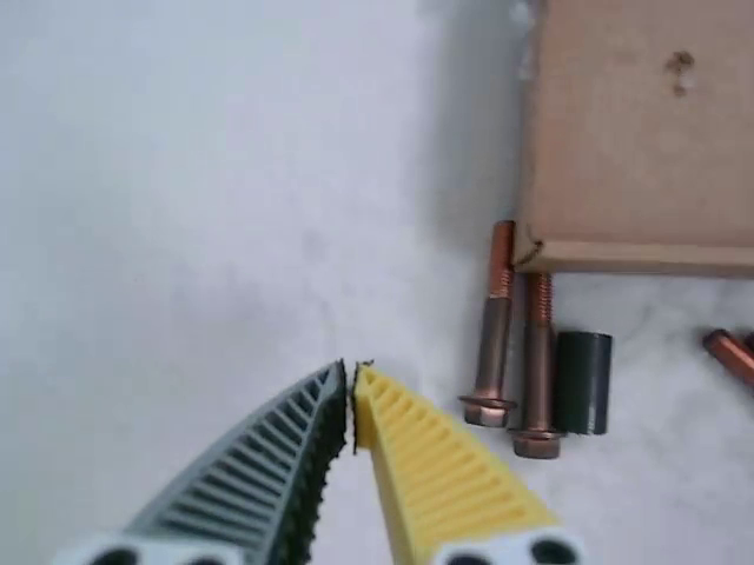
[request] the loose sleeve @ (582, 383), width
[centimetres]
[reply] 1.8
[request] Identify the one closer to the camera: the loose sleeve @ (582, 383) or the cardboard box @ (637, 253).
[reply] cardboard box
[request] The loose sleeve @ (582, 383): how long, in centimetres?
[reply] 3.4
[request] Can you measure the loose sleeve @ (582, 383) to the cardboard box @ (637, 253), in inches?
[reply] 2.0
